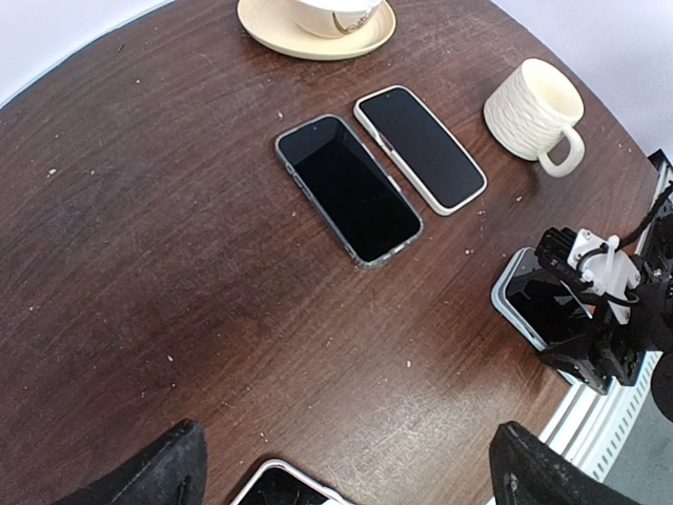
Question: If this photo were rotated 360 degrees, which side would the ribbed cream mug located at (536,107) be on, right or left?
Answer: right

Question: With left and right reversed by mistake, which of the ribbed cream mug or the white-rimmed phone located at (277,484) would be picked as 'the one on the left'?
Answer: the ribbed cream mug

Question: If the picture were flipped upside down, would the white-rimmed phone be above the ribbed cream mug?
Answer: yes

